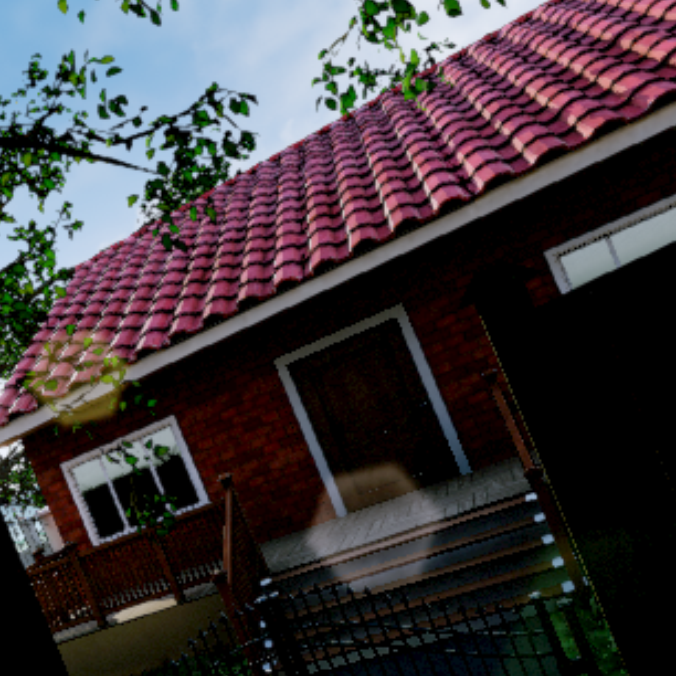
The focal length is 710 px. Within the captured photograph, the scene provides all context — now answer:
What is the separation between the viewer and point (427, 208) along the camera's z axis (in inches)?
342

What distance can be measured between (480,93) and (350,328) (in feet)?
13.1

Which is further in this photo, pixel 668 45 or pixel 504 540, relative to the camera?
pixel 668 45

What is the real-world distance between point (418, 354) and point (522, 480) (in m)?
2.19

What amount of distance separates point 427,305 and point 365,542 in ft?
10.4

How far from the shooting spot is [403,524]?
7381 millimetres

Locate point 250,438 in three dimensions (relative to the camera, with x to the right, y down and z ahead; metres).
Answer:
(-1.21, 1.40, 9.40)

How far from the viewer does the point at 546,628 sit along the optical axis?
11.6 ft

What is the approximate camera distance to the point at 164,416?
9.59 metres

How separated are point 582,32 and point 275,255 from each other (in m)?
5.36

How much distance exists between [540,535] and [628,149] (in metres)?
4.22

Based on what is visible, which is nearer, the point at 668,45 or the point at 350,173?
the point at 668,45

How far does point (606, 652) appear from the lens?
16.3 feet

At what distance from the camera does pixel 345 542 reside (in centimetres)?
752

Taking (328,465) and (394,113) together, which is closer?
(328,465)

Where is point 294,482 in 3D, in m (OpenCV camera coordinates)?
(-0.61, 1.98, 9.30)

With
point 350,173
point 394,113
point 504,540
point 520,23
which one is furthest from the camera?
point 520,23

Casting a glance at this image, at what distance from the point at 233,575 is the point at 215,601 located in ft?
3.59

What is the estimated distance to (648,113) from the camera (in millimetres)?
8199

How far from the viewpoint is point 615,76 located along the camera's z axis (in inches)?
357

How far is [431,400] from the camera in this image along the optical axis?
9016 mm

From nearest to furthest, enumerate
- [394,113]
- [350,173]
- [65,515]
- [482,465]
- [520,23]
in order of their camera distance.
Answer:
[482,465]
[65,515]
[350,173]
[394,113]
[520,23]

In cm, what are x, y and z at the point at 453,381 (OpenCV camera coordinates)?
(133, 61, 902)
